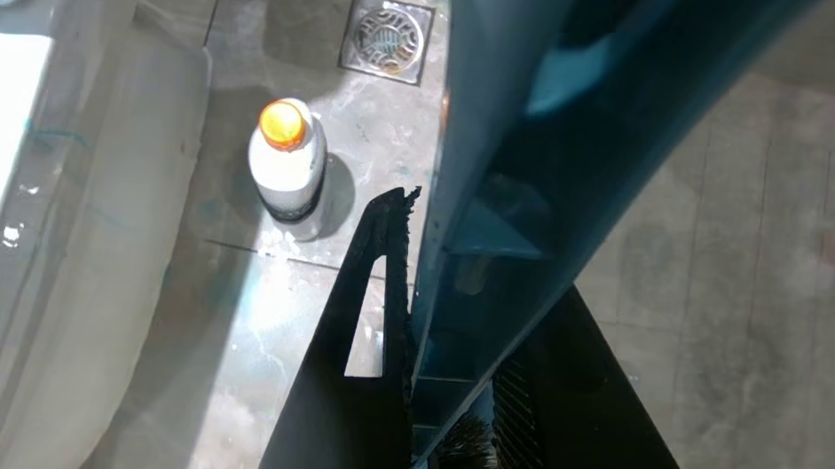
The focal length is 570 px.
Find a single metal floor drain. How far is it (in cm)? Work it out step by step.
Location: (386, 37)
Edges: (346, 29), (425, 47)
Apparent size = sqrt((425 - 346)^2 + (47 - 29)^2) = 81 px
Physical size ≈ 10.4 cm
Distance = focal length * physical size / apparent size = 570 * 10.4 / 81 = 73.2 cm
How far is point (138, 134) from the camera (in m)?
0.527
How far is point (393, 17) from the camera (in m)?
0.733
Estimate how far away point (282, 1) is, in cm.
71.9
